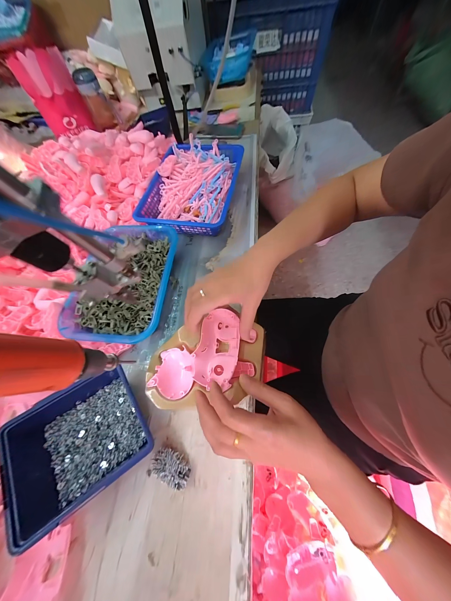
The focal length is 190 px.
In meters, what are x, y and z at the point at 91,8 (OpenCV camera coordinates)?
(-0.446, -0.968, 0.641)

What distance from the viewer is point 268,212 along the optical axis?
1.299 m

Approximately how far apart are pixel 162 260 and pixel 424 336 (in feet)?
1.385

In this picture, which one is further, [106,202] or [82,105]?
[82,105]

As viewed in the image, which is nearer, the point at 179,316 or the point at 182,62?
the point at 179,316

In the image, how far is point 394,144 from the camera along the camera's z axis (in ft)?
4.850

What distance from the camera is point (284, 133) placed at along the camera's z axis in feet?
3.309

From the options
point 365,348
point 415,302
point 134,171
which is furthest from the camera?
point 134,171

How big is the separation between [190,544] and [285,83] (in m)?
1.696

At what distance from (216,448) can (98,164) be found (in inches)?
24.66

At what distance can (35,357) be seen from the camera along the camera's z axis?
109 mm

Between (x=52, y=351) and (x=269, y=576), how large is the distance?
2.479 ft

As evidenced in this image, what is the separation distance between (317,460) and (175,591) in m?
0.241

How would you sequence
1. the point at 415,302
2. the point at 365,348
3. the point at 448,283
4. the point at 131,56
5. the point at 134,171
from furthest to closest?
1. the point at 131,56
2. the point at 134,171
3. the point at 365,348
4. the point at 415,302
5. the point at 448,283

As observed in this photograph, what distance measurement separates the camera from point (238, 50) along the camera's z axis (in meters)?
0.663

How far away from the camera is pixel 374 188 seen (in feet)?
0.915

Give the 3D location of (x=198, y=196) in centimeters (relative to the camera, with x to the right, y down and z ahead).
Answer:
(-6.8, -26.1, 48.4)

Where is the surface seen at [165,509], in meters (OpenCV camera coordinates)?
(-0.083, 0.288, 0.267)

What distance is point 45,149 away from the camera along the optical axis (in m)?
0.466

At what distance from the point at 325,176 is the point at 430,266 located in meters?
1.289

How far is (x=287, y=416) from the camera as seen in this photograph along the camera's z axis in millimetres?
210

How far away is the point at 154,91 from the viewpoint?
2.131ft

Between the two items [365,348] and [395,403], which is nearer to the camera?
[395,403]
